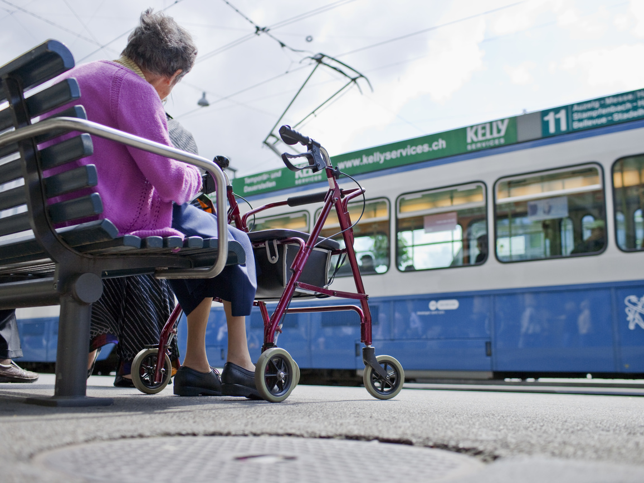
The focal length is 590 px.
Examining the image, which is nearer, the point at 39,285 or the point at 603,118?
the point at 39,285

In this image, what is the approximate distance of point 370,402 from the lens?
9.16 ft

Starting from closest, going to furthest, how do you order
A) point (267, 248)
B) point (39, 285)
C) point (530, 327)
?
point (39, 285)
point (267, 248)
point (530, 327)

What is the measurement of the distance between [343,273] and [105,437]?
622 cm

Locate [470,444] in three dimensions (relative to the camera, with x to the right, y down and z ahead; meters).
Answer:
(0.35, 0.48, 1.39)

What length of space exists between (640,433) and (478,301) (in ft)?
15.1

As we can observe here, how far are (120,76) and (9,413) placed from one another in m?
1.16

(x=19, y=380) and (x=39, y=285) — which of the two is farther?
(x=19, y=380)

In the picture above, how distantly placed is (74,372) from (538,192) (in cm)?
527

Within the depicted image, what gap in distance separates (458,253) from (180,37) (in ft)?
15.4

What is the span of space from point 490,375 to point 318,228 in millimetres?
3805

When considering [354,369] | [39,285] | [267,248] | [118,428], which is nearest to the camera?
[118,428]

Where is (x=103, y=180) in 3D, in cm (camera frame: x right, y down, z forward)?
(-76, -21, 208)

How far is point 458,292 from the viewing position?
640 cm

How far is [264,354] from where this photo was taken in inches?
98.7

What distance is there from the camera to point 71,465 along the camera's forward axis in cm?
110

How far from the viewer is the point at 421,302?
664cm

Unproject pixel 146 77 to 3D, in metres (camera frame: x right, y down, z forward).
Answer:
(-0.71, -0.66, 2.41)

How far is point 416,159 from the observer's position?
7.14m

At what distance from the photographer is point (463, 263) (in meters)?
6.48

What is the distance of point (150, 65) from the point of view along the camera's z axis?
7.82 feet

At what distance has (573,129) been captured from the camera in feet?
19.9

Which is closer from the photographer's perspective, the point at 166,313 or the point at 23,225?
the point at 23,225
